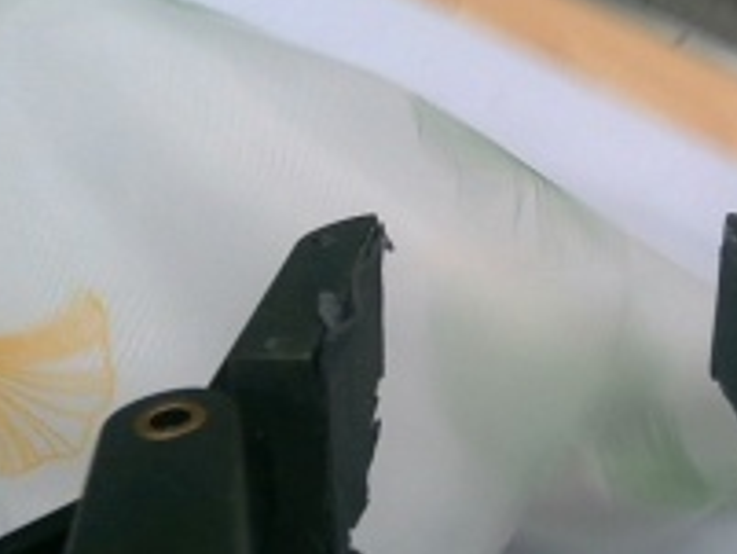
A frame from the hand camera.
The range offset of pixel <210, 207> beyond pixel <548, 376> is 5.2 centimeters.
The z-distance from the camera to pixel <9, 317> is 31.0 centimeters.
Pixel <133, 284> has a depth from the camera of 31.1 centimeters.
